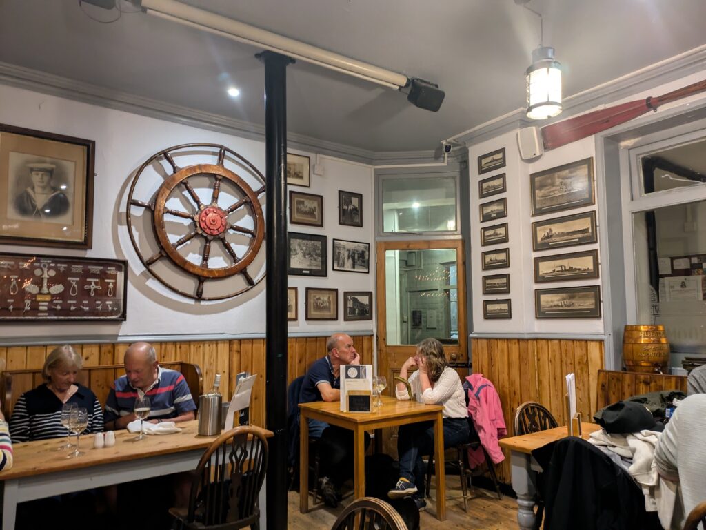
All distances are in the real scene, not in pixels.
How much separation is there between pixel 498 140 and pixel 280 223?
2.26 meters

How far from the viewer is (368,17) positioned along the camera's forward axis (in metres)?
3.07

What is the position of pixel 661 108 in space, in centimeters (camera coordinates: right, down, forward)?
(213, -108, 368)

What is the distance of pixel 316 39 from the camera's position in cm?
333

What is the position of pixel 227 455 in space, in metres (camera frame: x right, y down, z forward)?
(-0.67, 1.02, 2.86)

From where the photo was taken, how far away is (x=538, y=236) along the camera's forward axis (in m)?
4.29

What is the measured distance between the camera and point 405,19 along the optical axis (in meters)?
3.09

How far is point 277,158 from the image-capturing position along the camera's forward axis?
344 centimetres

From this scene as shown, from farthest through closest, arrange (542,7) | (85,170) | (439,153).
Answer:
(439,153) > (85,170) > (542,7)

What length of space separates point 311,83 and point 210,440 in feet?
8.35

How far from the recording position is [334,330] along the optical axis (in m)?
4.94

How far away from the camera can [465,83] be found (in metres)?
3.91

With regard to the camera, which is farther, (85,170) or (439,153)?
(439,153)

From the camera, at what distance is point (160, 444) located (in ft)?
8.03

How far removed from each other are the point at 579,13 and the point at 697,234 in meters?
1.75

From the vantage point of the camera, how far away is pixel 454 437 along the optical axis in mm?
3826

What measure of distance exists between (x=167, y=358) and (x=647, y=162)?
3.85 meters

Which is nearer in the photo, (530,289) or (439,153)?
(530,289)

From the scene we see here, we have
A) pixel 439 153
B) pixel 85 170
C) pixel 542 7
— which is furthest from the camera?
pixel 439 153

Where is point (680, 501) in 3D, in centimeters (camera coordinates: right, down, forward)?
(122, 88, 200)

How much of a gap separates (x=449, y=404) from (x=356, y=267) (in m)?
1.75

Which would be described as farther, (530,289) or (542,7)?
(530,289)

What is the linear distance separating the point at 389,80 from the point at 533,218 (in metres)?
1.64
